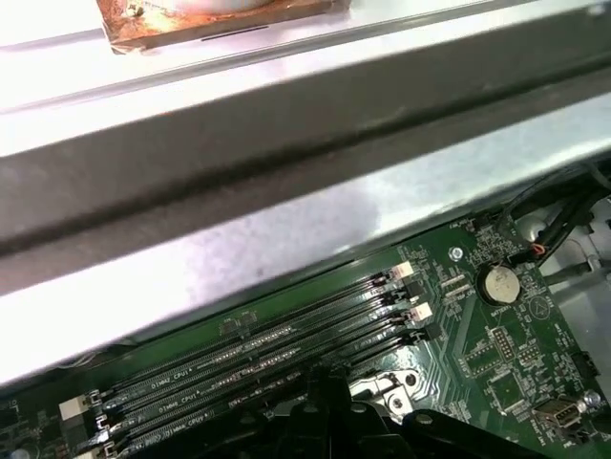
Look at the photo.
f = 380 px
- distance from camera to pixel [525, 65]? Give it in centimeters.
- 4.4 cm
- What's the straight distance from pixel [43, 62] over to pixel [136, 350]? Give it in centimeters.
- 17.5 cm
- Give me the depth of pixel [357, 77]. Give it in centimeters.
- 4.0 cm
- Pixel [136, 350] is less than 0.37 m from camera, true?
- Yes
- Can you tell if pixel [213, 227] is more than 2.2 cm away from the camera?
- Yes
